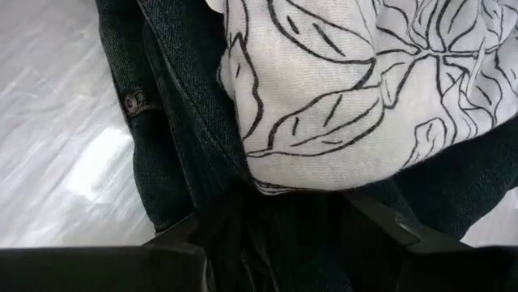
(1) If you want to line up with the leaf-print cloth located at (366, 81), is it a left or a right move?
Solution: Right!
